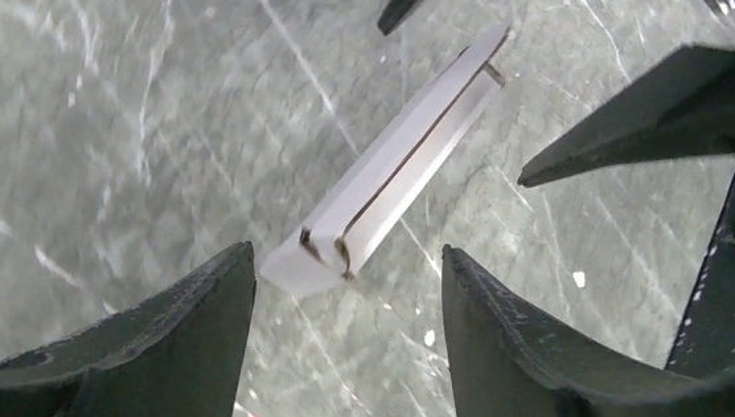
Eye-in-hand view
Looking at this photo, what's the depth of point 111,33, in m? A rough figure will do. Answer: Roughly 0.31 metres.
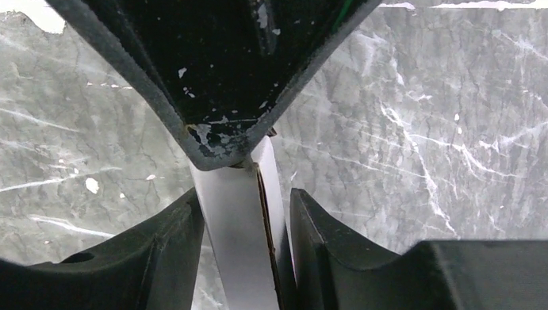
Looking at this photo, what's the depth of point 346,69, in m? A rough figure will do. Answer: Roughly 0.20 metres.
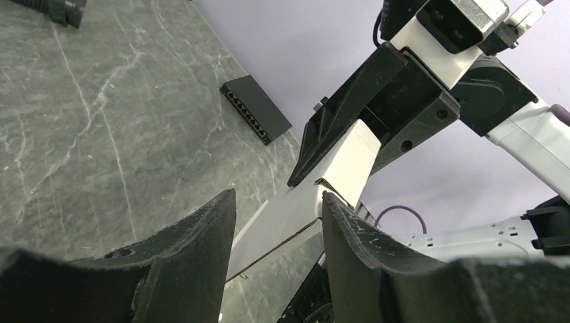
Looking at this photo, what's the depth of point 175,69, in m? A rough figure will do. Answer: Roughly 0.61 metres.
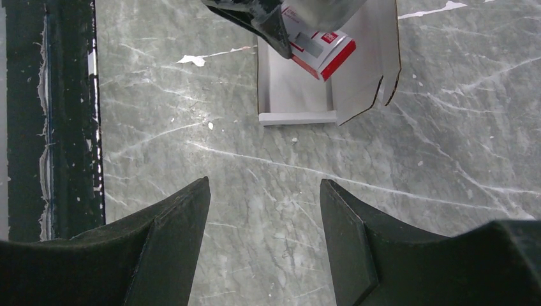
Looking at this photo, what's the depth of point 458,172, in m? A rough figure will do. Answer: Roughly 0.28 metres.
